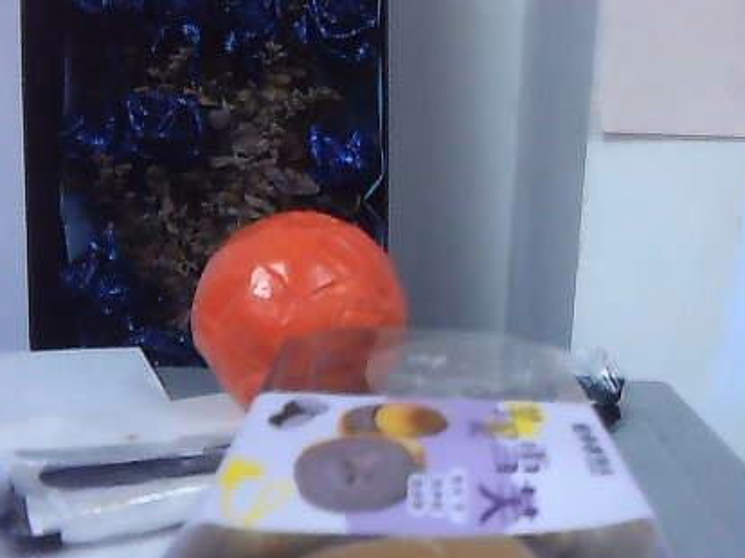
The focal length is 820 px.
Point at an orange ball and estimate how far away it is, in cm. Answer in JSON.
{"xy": [297, 272], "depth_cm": 27.8}
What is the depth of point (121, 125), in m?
0.520
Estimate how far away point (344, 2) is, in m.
0.536
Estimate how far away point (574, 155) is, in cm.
51.2
